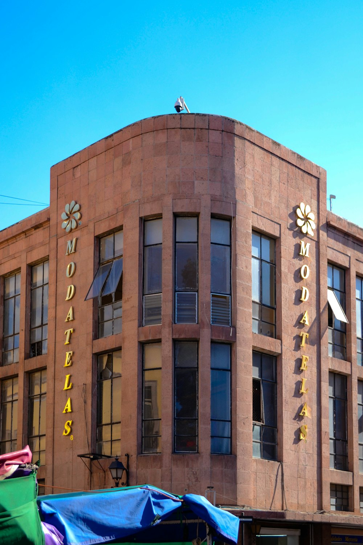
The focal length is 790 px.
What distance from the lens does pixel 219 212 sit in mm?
23500

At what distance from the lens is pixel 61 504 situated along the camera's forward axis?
1138 centimetres

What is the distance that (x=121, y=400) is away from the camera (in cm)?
2302

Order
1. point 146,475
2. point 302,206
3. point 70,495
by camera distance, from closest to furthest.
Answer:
point 70,495 → point 146,475 → point 302,206

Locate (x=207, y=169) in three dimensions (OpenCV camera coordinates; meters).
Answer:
(0.79, -3.10, 23.80)

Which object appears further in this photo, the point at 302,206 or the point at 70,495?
the point at 302,206

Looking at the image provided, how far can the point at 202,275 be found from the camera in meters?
22.9

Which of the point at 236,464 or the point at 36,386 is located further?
the point at 36,386

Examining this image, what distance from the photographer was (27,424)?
27.1m

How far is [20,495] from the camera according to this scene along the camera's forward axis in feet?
32.9

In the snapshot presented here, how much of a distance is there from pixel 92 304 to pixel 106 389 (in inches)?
109

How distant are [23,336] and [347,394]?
11683 mm

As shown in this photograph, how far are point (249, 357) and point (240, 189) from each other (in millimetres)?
5136

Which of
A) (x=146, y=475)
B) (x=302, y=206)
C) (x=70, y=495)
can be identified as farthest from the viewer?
(x=302, y=206)

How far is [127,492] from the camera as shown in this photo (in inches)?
479

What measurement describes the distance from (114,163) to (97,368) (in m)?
6.55

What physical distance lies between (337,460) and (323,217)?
27.2 feet

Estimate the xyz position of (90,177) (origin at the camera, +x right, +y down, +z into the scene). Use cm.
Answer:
(-301, -314, 2611)

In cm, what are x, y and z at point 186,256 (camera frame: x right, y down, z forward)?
(15, -48, 2339)

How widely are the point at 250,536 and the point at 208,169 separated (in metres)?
10.7

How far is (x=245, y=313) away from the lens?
76.7ft

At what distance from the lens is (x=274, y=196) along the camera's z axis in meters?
25.5
